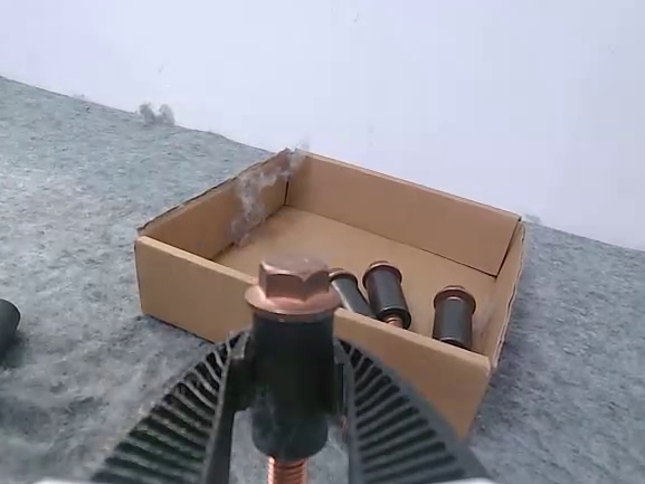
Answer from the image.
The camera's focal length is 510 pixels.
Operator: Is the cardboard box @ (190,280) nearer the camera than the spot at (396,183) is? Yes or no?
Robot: yes
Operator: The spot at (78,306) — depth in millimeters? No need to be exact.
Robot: 258 mm
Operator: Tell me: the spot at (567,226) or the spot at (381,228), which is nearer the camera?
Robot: the spot at (381,228)
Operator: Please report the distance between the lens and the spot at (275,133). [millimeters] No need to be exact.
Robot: 476 mm
